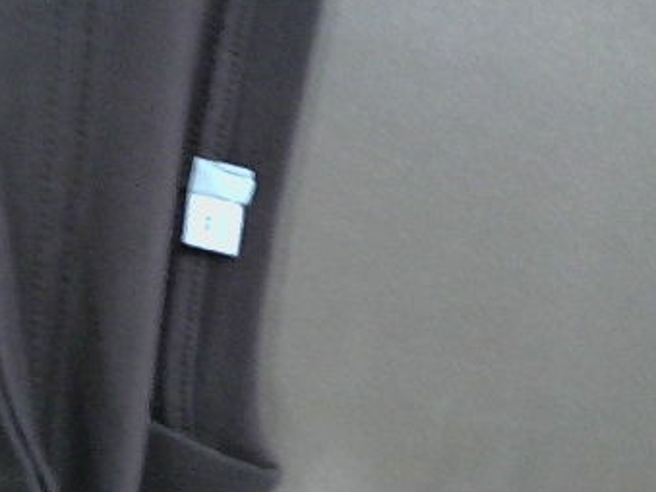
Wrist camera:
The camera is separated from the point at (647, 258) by 21.2 cm.
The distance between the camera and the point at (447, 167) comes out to 20.5 cm.
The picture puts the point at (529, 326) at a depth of 20.8 cm.
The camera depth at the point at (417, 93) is 20.3 cm.
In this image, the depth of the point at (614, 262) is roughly 21.1 cm.
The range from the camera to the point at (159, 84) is 18.9 cm.
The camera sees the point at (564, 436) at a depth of 20.9 cm.
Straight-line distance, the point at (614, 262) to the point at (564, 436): 4.1 cm.
